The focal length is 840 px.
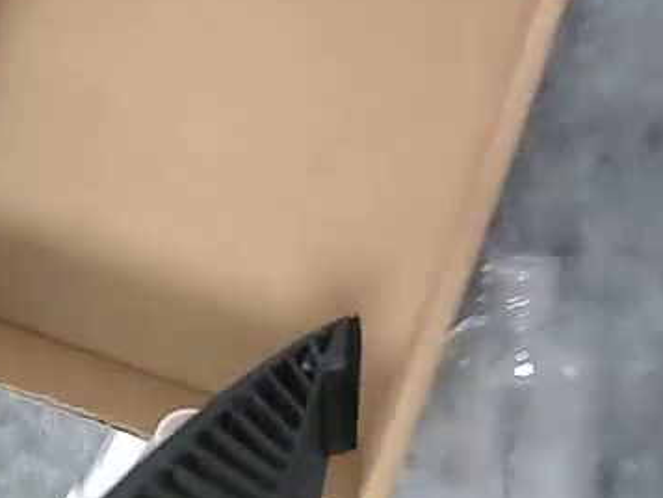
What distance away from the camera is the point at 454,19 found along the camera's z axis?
0.817 feet

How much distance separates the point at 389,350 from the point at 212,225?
0.06 m

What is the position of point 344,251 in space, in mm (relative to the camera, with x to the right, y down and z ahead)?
(4, 1, 247)

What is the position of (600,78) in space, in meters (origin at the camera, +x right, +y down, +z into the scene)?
(0.080, -0.050, 0.239)

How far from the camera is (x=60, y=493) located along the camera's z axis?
249 mm

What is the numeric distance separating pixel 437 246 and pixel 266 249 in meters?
0.05

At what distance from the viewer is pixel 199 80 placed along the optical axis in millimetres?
259

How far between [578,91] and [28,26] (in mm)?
168

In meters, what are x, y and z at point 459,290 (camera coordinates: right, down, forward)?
(0.032, 0.011, 0.208)

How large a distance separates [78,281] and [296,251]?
0.06 meters

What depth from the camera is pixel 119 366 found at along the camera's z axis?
0.25 metres

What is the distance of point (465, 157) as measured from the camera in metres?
0.24

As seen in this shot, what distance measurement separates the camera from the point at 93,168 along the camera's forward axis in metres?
0.26

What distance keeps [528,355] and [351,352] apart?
0.12 metres

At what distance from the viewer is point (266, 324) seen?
9.76 inches

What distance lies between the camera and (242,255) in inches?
9.90

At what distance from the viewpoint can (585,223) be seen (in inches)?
9.24

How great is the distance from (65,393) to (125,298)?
1.71 inches
